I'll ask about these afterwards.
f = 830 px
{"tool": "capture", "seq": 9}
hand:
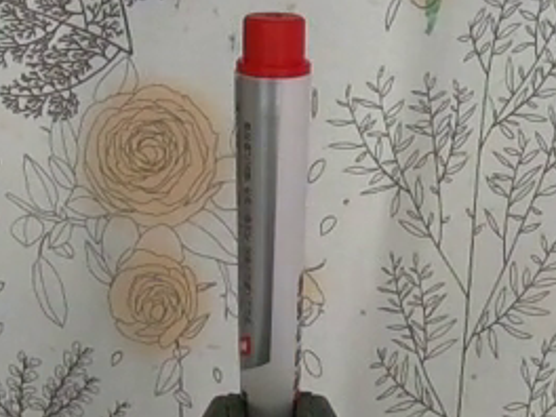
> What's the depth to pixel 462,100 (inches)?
9.2
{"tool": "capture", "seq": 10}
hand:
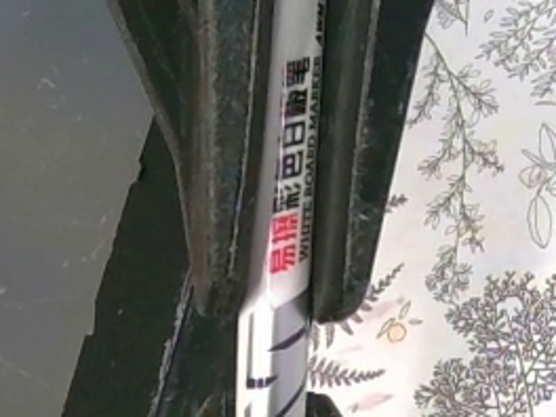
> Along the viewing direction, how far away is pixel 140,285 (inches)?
15.6
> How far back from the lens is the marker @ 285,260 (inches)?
4.5
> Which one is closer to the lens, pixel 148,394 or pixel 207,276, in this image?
pixel 207,276
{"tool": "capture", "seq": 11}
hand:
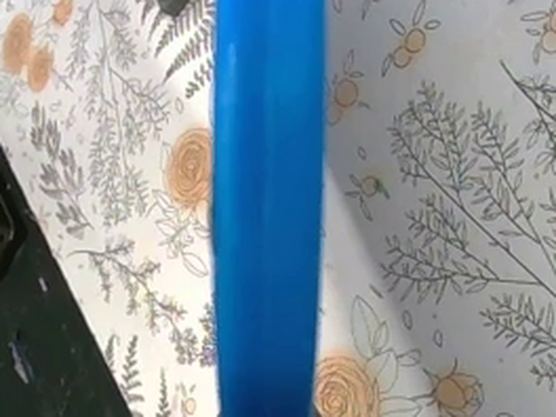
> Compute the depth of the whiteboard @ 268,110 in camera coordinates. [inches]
2.6
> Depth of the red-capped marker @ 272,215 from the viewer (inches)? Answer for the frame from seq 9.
4.9
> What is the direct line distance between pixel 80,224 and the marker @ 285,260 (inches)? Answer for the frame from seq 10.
13.2
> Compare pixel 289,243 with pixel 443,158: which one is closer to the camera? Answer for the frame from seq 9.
pixel 289,243
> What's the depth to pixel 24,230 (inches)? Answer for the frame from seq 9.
9.5
